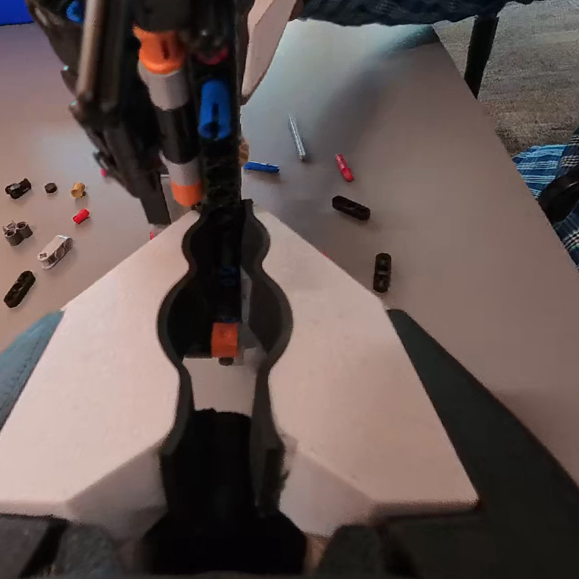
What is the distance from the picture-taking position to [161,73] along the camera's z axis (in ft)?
0.278

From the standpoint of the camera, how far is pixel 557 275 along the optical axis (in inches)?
10.33

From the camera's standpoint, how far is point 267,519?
0.622 ft

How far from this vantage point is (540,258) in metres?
0.271

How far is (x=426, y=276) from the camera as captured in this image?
10.43 inches

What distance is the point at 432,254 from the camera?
274 mm

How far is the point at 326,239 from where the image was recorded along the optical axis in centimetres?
28.4

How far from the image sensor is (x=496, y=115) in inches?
65.79

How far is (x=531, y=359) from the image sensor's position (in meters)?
0.233
